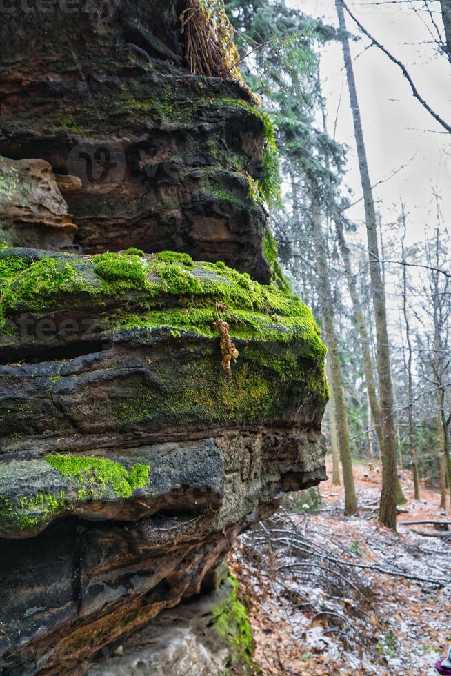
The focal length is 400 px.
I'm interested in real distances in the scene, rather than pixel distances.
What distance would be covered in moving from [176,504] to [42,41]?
4.46m

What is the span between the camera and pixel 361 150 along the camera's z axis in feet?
41.5

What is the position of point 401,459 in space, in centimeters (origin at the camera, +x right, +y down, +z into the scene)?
(980, 673, 2200)

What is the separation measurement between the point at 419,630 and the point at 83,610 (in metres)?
5.99

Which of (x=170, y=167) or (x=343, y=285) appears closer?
(x=170, y=167)

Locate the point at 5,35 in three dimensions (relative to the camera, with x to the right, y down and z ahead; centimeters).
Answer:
(-208, -287, 375)

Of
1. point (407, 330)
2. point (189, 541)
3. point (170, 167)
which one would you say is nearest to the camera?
point (189, 541)

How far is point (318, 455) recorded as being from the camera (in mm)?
4594

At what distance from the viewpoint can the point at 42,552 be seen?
2.64 m

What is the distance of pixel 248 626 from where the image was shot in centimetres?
552

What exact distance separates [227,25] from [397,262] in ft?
12.0

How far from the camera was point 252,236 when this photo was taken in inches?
176

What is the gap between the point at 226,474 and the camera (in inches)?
131

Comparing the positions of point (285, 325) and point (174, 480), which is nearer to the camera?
point (174, 480)

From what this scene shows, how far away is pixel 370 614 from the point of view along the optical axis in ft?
21.1

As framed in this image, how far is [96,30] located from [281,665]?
774 cm

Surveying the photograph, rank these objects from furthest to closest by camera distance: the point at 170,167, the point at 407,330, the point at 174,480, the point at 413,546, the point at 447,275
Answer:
the point at 407,330
the point at 413,546
the point at 447,275
the point at 170,167
the point at 174,480

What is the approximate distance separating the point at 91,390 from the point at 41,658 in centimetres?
187

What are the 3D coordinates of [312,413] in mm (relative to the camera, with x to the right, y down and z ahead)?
(974, 843, 4414)

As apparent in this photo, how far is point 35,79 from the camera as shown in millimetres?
3846

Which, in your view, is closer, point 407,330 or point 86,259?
point 86,259

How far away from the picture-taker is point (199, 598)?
5055 mm

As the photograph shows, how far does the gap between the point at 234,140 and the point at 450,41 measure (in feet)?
8.72
